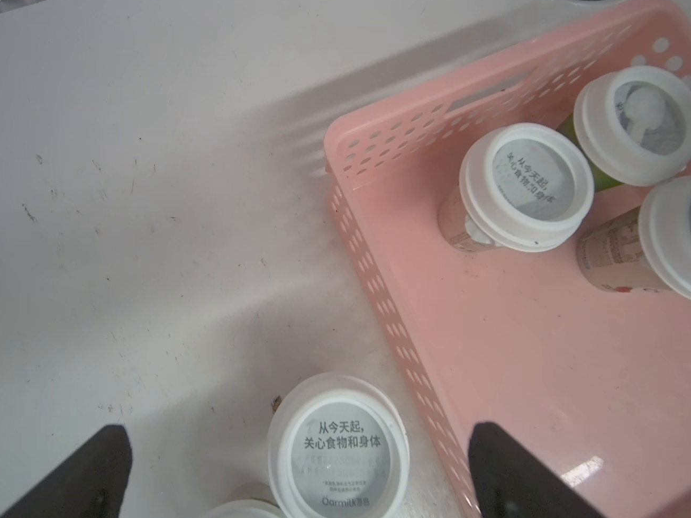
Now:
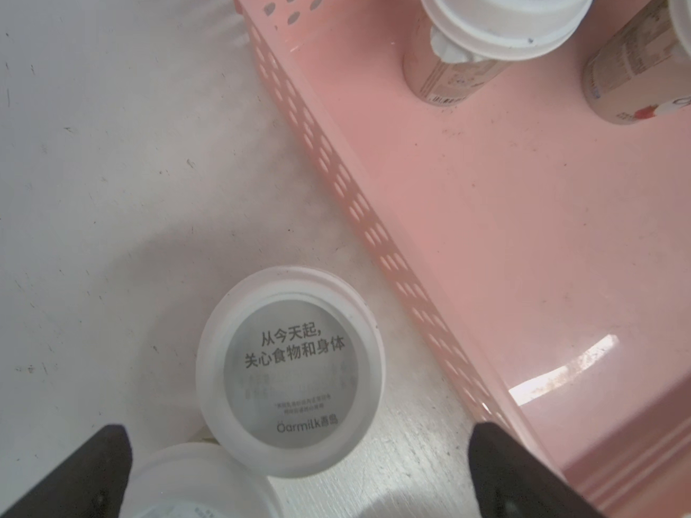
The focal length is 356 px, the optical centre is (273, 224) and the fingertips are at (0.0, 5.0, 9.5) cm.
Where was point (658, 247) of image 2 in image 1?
[630, 399]
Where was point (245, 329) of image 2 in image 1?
[309, 419]
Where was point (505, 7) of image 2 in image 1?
[519, 221]
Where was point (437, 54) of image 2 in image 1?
[468, 233]
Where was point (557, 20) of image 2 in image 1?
[555, 234]
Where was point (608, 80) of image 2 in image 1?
[596, 258]
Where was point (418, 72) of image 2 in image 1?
[450, 228]
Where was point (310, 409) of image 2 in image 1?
[349, 490]
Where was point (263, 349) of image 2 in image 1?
[320, 436]
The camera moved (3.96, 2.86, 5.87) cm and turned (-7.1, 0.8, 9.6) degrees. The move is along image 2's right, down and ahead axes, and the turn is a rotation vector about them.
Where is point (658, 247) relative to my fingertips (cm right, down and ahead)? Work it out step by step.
Match in image 1: (630, 399)
Lens distortion: small, but non-square pixels can throw off triangulation
Depth ≈ 20.5 cm
Right of the camera = (x - centre x) · depth / focal length = (658 - 273) · 20.5 / 356 = 22.2 cm
Down from the camera = (y - centre y) · depth / focal length = (247 - 224) · 20.5 / 356 = 1.3 cm
From the fingertips = (right, down, depth) - fingertips = (22.2, 1.3, 20.5) - (0.0, 5.0, 9.5) = (22.2, -3.7, 11.0) cm
Is that point where the fingertips would close? no
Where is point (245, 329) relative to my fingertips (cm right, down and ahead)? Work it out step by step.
Match in image 1: (309, 419)
Lens distortion: small
Without the rotation = (309, 419) rotated by (7.1, -0.8, -9.6) degrees = (329, 357)
Parallax in x = 329 - 245 = 84 px
Pixels from centre = 329 - 273 = 56 px
Depth = (focal length · move right - pixels from centre · move ahead) / parallax = (356 · 3.96 - 56 · 5.87) / 84 = (1409.76 - 328.72) / 84 = 1081.04 / 84 = 12.9 cm
Right of the camera ≈ -1.0 cm
Down from the camera ≈ 3.6 cm
From the fingertips = (right, down, depth) - fingertips = (-1.0, 3.6, 12.9) - (0.0, 5.0, 9.5) = (-1.0, -1.4, 3.4) cm
Is that point where the fingertips would close? no
